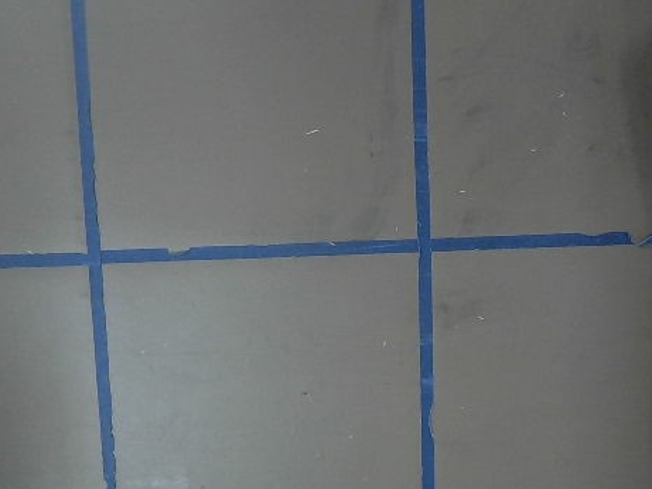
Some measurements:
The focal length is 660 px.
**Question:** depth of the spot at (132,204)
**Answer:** approximately 0.488 m

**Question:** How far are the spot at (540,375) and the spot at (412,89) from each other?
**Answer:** approximately 0.231 m

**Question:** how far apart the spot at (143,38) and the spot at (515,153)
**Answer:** approximately 0.277 m

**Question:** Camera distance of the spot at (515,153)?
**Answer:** approximately 0.473 m

